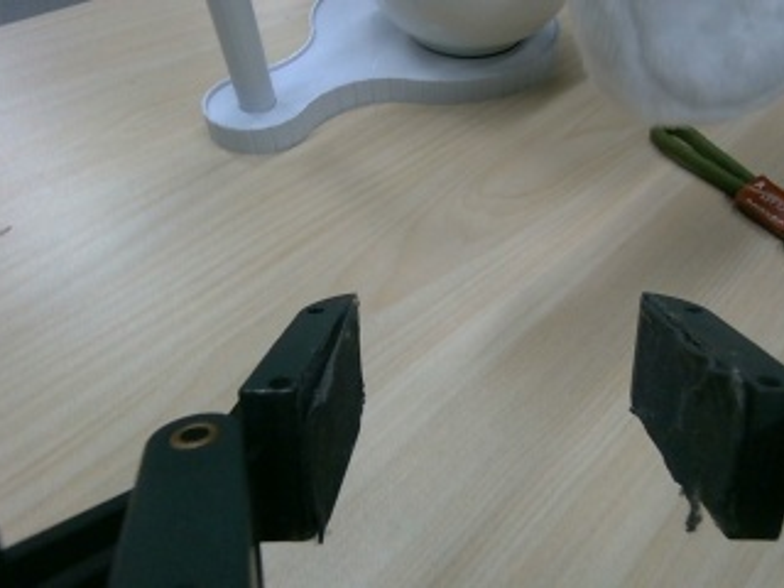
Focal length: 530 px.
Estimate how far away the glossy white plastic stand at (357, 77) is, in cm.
31.7
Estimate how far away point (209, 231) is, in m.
0.245
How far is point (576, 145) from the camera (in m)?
0.298
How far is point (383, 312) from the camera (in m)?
0.222
